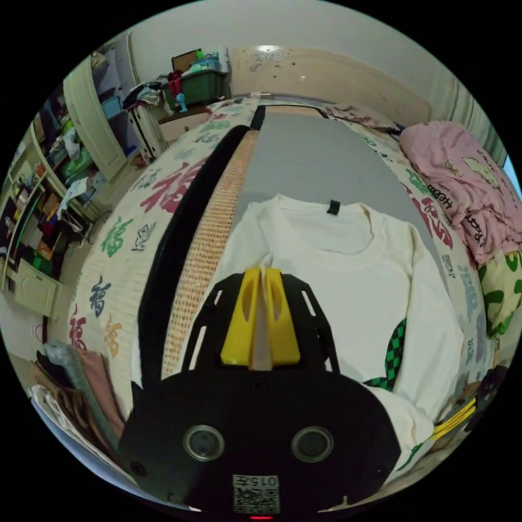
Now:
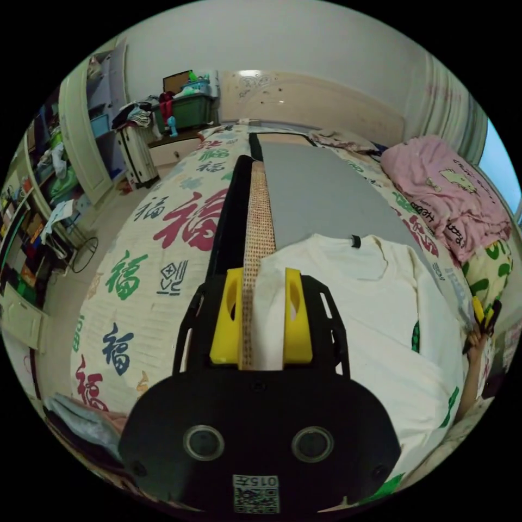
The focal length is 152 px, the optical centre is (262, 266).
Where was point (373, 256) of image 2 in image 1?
[354, 225]
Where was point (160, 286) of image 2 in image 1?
[134, 244]
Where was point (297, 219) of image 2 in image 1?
[270, 183]
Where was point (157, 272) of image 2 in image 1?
[135, 233]
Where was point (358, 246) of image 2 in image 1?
[335, 212]
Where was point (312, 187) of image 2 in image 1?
[302, 153]
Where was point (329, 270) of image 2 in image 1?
[285, 233]
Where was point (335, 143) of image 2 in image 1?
[350, 117]
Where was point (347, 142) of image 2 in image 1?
[363, 117]
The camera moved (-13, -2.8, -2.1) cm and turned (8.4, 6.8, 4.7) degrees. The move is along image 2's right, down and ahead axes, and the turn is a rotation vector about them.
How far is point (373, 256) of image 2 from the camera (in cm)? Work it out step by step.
Match in image 1: (354, 225)
Lens distortion: too large to triangulate
Estimated depth ≈ 32.6 cm
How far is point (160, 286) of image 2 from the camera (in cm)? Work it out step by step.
Match in image 1: (134, 244)
Lens distortion: too large to triangulate
Estimated depth ≈ 27.6 cm
